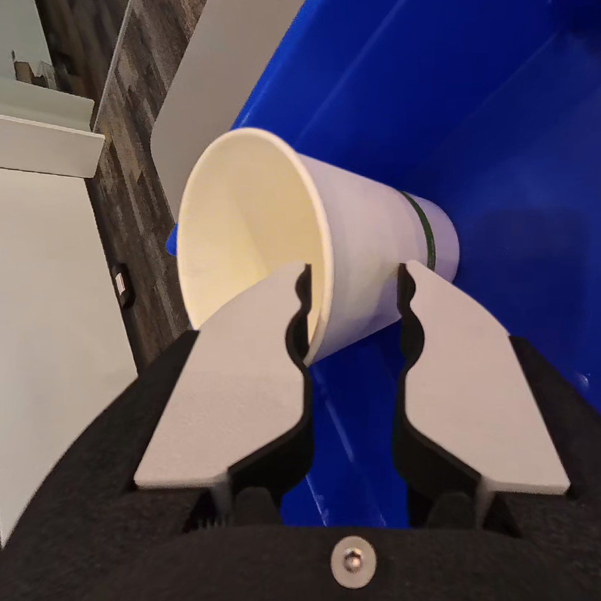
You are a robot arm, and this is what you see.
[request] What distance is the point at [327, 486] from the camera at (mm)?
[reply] 179
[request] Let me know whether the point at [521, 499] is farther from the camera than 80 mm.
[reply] No
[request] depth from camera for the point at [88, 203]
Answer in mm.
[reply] 3027
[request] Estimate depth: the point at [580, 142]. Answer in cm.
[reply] 14.4
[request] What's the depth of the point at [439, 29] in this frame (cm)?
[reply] 13.1
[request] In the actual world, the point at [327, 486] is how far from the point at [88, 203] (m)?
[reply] 3.306
